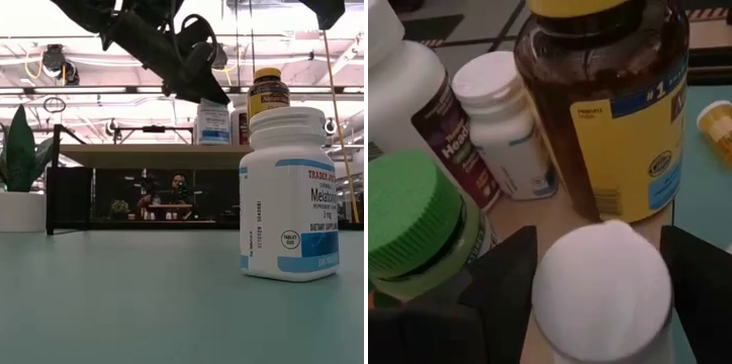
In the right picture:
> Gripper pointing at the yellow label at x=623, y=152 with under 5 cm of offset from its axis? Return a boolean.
true
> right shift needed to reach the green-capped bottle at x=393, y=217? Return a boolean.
false
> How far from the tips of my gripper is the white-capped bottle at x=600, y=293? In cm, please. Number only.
3.2
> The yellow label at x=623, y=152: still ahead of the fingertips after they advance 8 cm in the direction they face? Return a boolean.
false
